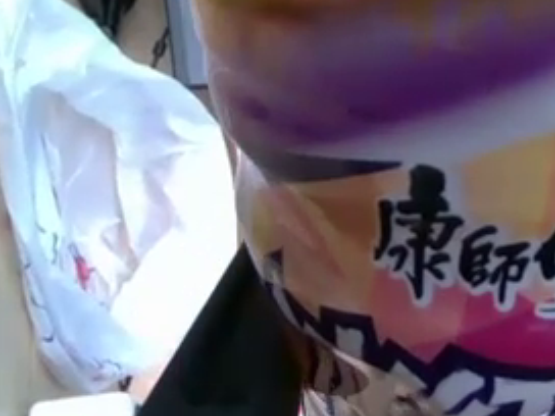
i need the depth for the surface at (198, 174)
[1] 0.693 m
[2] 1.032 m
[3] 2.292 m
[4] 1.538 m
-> 1
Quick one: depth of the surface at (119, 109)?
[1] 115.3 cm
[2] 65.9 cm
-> 2
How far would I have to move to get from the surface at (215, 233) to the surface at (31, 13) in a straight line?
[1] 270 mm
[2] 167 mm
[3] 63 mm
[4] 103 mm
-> 1
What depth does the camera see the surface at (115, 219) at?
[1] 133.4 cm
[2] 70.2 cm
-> 2
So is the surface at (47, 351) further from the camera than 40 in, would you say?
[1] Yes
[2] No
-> 2
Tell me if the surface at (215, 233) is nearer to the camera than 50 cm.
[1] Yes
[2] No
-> 2
